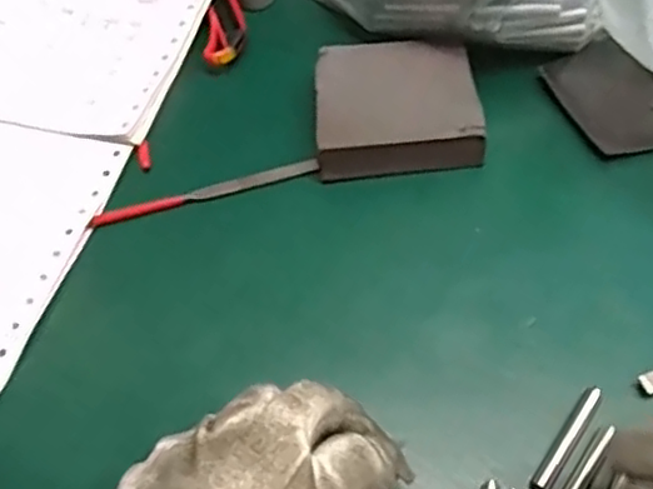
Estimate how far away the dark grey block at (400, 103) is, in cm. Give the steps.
Endpoints: (315, 111), (483, 111)
Real size ≈ 8.6 cm
Apparent size = 483 - 315 = 168 px
Focal length ≈ 770 px
Distance from the camera = focal length · real size / apparent size = 770 · 8.6 / 168 = 39.4 cm
